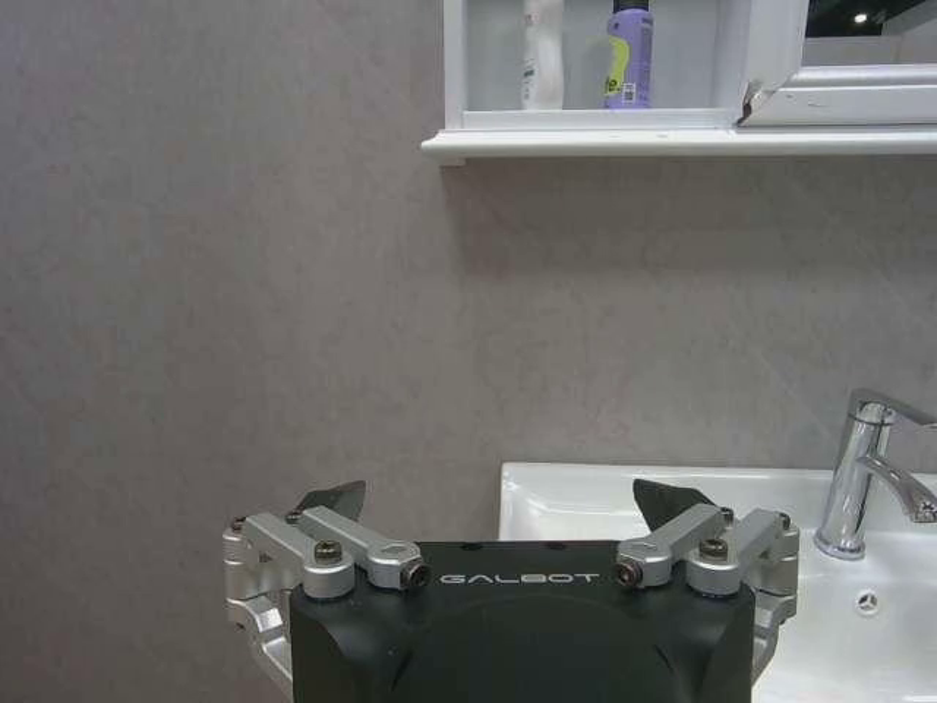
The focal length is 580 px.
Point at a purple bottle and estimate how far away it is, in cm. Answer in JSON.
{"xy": [633, 22], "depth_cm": 55.2}
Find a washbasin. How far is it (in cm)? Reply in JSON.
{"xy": [860, 640], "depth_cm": 61.5}
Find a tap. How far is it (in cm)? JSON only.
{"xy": [841, 535], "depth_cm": 65.1}
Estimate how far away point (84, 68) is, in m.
0.676
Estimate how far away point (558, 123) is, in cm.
55.5
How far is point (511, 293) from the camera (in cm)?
69.6
